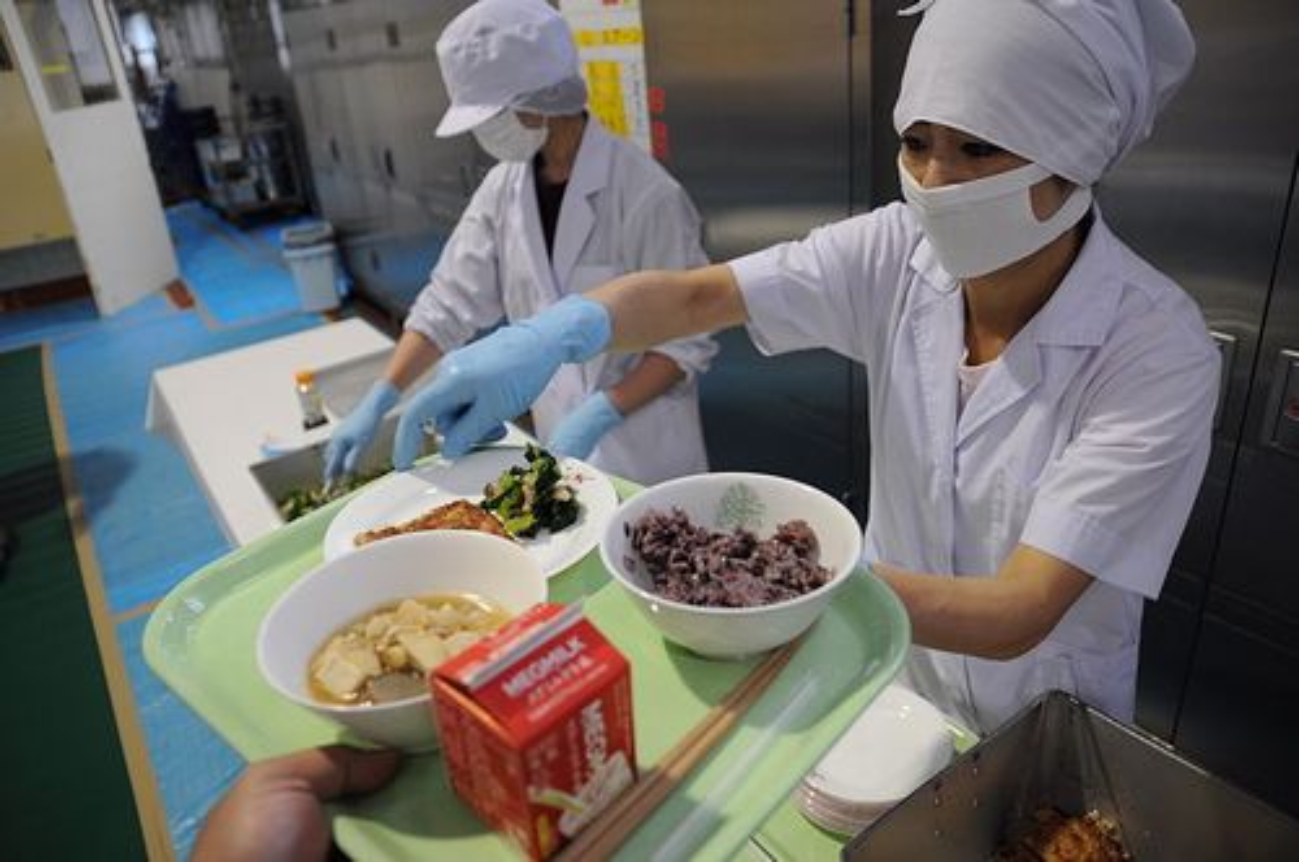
> Is the camera more than 2.2 m away from the white plate at pixel 471,486?
no
> Between the white kitchen coat at pixel 1017,434 and the white face mask at pixel 988,219, how far is it?
0.161 m
> Pick the nearer of point 796,723 and the white kitchen coat at pixel 1017,434.
point 796,723
